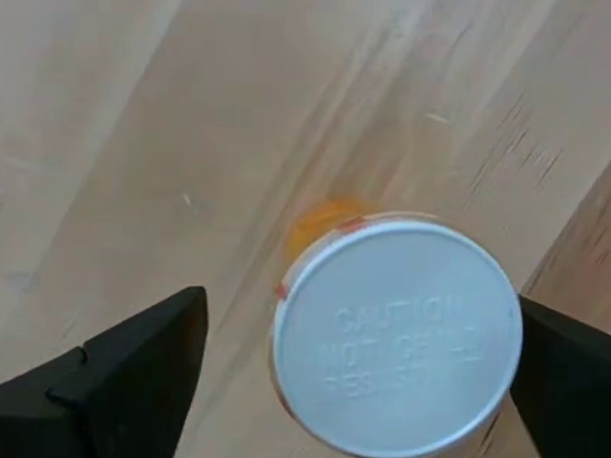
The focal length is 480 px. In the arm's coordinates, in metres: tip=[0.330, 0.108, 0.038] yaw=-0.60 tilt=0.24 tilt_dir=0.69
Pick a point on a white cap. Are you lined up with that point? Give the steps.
White cap: pixel (395, 347)
Going straight down, the gripper lands at: (357, 315)
Offset right in the image ~ 0.002 m
Offset up in the image ~ 0.003 m
Image right, in the arm's axes = (cos(yaw), sin(yaw)) = (cos(-0.60), sin(-0.60)) = (0.825, -0.565)
Image up, in the arm's axes = (-sin(yaw), cos(yaw)) = (0.565, 0.825)
Move = offset right * image right + offset up * image up = 0.002 * (0.825, -0.565) + 0.003 * (0.565, 0.825) = (0.003, 0.001) m
Target = tip + move = (0.330, 0.108) + (0.003, 0.001) = (0.333, 0.109) m
Distance to move = sqrt(0.003**2 + 0.001**2) = 0.003 m
Lined up (within 0.02 m)? 0.003 < 0.02, so yes
